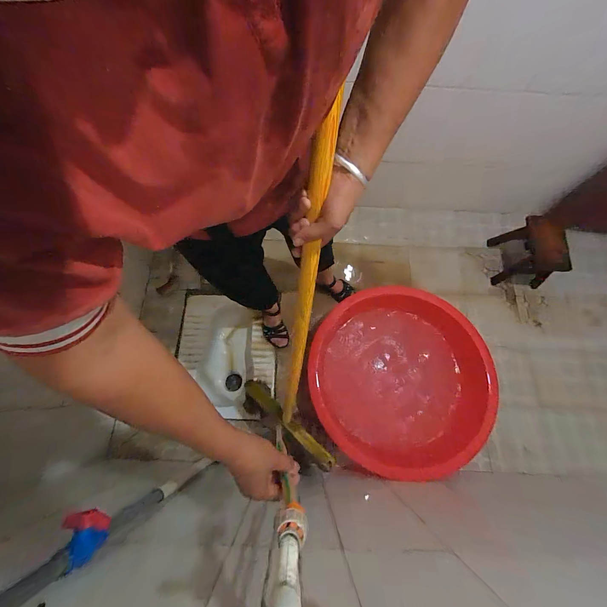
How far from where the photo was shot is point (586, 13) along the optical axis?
96.9cm

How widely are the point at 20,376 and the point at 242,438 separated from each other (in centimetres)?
84.6

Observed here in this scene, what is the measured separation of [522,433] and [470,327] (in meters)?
0.487

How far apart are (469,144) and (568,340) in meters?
1.097

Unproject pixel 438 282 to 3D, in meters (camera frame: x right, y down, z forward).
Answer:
(0.672, -0.105, 1.401)

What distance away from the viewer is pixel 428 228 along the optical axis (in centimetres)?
145.8

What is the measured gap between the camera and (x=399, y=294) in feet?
4.327

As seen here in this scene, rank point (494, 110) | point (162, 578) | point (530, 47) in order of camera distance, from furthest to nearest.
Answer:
point (494, 110), point (530, 47), point (162, 578)

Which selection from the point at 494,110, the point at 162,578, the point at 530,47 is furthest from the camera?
the point at 494,110

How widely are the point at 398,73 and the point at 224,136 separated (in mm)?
224

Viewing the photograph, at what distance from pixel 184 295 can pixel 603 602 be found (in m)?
1.852

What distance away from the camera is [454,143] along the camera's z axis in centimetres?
140.9

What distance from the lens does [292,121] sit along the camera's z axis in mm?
217

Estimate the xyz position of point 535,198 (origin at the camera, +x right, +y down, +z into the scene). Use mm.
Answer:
(1069, -482, 1295)

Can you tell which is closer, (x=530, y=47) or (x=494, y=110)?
(x=530, y=47)

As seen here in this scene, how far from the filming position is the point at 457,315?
1196 mm

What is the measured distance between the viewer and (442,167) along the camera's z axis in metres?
1.453

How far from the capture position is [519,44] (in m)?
1.105

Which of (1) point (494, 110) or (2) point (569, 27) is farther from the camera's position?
(1) point (494, 110)

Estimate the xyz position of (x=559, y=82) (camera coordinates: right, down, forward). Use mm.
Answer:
(1001, -866, 1099)

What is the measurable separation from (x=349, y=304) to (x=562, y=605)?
4.164ft

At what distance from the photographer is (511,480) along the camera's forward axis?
127.1 centimetres

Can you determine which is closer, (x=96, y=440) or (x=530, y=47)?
(x=96, y=440)
